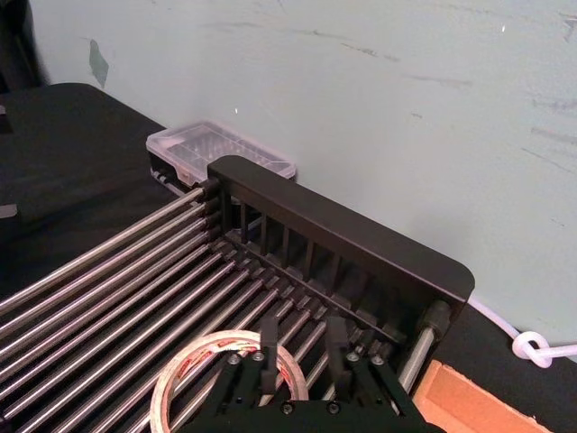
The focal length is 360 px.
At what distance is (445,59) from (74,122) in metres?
0.522

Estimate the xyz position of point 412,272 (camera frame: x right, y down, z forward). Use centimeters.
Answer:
(7.5, 3.1, 21.7)

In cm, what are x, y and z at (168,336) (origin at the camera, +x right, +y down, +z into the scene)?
(-8.7, 8.2, 25.2)

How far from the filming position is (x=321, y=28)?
0.953 feet

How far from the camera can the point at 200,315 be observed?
0.270m

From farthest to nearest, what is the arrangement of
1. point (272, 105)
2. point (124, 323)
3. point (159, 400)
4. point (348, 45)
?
point (272, 105), point (348, 45), point (124, 323), point (159, 400)

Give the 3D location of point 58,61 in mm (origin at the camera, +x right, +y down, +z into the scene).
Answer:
(-474, -326, 717)

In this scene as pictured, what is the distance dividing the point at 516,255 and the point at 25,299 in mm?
329

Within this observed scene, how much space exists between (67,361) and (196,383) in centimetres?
9.2

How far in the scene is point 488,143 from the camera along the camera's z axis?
0.244 m

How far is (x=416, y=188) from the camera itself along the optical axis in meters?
0.300

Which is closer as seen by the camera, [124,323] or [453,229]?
[124,323]

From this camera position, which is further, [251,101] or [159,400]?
[251,101]

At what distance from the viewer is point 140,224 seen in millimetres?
248

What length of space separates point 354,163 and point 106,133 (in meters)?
0.377

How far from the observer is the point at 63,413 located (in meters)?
0.219

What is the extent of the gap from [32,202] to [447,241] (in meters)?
0.422

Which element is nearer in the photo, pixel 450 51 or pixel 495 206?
pixel 450 51

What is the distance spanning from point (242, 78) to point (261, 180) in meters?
0.158

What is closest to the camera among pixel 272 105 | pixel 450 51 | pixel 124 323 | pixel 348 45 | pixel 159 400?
pixel 159 400

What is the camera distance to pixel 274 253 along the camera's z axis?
311 millimetres

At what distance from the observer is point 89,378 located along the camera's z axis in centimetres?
22.7

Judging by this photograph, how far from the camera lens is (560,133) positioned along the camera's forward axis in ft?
0.702
